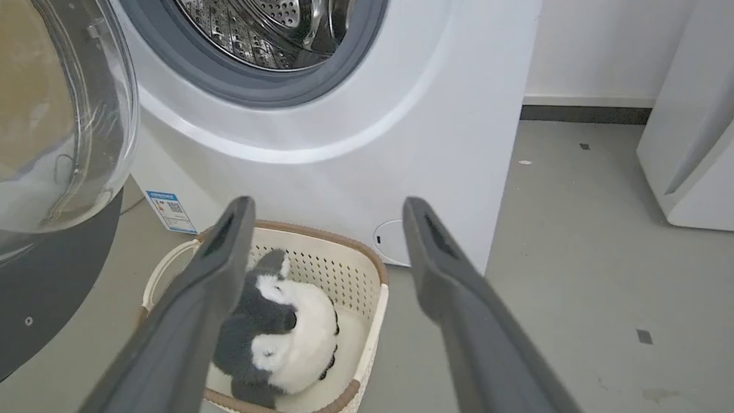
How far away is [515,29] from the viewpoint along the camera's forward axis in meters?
0.342

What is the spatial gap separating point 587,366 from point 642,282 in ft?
0.595

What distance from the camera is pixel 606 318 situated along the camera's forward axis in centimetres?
57.9

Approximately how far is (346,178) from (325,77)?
0.466 ft

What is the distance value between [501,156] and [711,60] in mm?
389

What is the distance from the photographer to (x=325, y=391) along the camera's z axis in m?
0.499

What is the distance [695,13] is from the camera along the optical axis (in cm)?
59.6

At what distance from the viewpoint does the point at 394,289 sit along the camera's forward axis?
62.2 centimetres

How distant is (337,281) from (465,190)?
0.228 metres

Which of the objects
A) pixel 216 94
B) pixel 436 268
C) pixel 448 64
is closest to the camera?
pixel 436 268

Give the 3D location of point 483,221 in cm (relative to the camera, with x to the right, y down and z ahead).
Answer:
(15.2, 1.9, 51.7)

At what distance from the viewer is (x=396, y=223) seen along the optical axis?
1.810 feet

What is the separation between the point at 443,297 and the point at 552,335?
55.9cm

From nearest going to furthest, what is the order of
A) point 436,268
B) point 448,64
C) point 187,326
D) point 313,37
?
point 187,326 < point 436,268 < point 448,64 < point 313,37

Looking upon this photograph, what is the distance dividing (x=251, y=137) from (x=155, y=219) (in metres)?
0.442

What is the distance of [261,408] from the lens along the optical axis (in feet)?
1.205

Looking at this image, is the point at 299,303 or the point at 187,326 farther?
the point at 299,303

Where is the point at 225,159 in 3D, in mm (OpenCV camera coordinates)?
(-213, -71, 538)

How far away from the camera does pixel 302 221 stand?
59.8 centimetres

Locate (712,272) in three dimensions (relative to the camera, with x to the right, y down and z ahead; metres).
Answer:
(0.526, 0.101, 0.619)

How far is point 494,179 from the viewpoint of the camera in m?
0.465

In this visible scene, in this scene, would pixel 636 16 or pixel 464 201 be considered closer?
pixel 464 201

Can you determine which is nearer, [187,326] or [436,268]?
[187,326]
